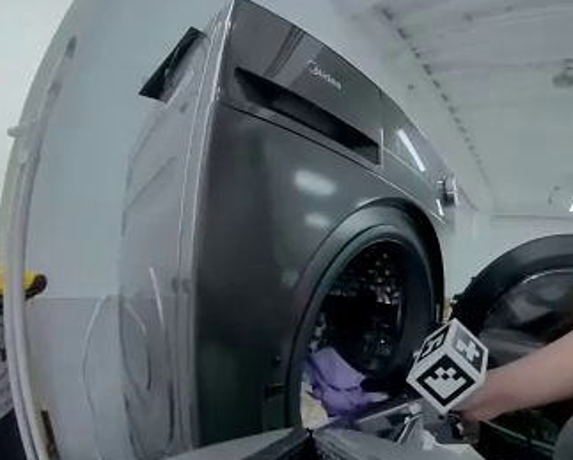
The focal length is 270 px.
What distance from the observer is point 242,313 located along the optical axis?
0.679ft

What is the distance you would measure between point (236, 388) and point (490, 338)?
0.456 meters

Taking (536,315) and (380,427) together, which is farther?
(536,315)

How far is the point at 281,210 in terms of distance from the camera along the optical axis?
9.19 inches

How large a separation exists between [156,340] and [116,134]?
2.418 ft

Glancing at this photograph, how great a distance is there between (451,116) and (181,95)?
3.645m

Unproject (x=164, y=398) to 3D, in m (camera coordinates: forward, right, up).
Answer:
(0.221, -0.126, -0.158)

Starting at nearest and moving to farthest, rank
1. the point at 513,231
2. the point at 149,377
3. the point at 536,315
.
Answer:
1. the point at 149,377
2. the point at 536,315
3. the point at 513,231

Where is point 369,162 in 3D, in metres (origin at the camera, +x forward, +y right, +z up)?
(0.306, 0.093, 0.080)

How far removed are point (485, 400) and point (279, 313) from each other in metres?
0.299

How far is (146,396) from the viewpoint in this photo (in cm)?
29.4

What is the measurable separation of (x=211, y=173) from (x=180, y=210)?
0.041 metres

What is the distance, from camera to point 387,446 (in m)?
0.073

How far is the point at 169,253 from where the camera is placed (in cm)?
22.5

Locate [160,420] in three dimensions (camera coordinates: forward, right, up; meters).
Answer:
(0.236, -0.146, -0.199)

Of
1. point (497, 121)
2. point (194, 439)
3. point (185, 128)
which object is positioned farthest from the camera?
point (497, 121)

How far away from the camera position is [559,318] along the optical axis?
1.034 feet

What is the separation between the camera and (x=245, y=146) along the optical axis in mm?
216

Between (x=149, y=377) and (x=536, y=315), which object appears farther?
(x=536, y=315)

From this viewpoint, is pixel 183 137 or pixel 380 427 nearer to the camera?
pixel 183 137

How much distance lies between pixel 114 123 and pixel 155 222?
666 mm

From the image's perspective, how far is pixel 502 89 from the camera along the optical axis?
2259mm

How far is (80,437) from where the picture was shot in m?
0.429
